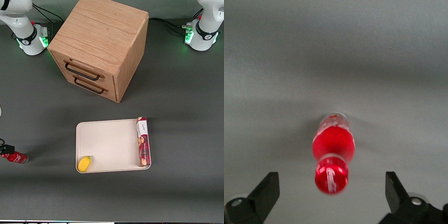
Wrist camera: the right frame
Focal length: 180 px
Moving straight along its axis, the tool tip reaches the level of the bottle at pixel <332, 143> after 0.028 m.
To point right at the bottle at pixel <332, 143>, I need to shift 0.001 m to the right and 0.020 m up.
